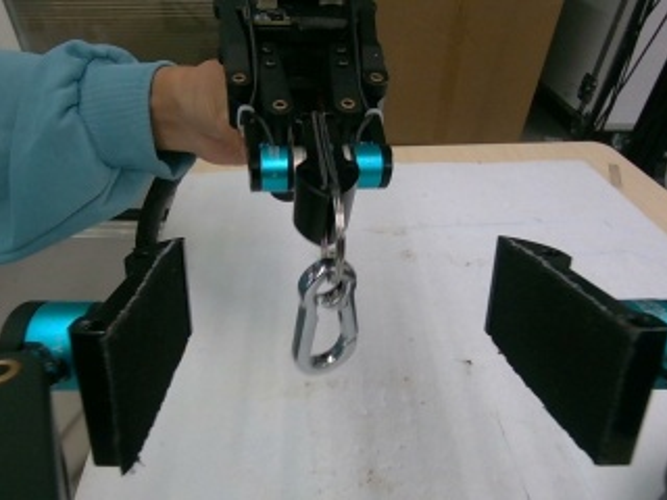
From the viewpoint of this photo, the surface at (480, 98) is two hundred six centimetres away.
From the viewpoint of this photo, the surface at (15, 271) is one hundred thirty-eight centimetres away.
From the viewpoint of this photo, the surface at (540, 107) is two hundred forty-seven centimetres away.
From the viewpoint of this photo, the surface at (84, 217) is thirty centimetres away.
